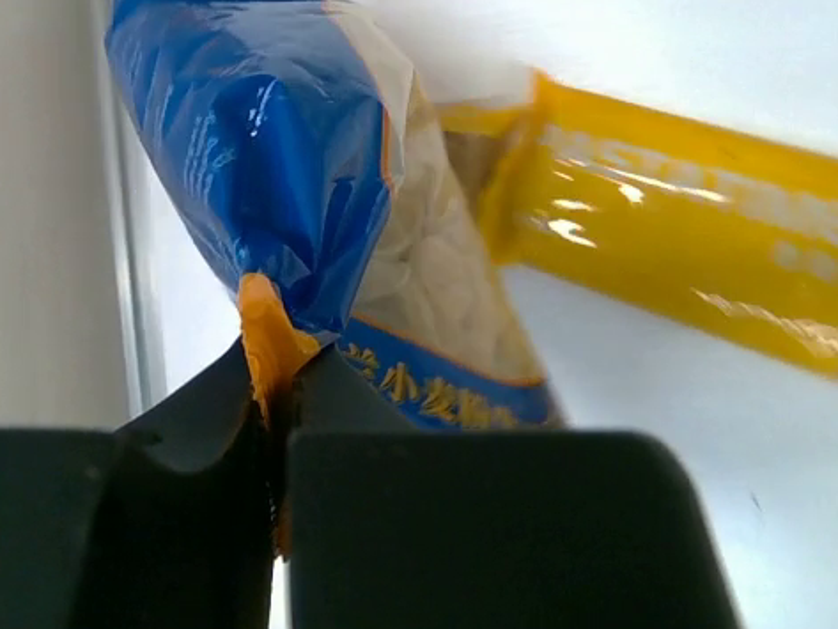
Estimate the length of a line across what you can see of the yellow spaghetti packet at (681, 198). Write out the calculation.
True size ≈ 8.1 cm
Edge pixels: (645, 308), (706, 124)
Apparent size = √((706 − 645)² + (308 − 124)²) = 194 px
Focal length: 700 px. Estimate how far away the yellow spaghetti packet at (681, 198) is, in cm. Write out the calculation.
Depth = focal length × true size / apparent size = 700 × 8.1 / 194 = 29.2 cm
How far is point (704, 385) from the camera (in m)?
0.303
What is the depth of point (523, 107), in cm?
31.9
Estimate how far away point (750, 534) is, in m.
0.295
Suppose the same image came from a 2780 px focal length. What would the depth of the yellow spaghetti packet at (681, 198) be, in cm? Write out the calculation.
Depth = focal length × true size / apparent size = 2780 × 8.1 / 194 = 116.1 cm
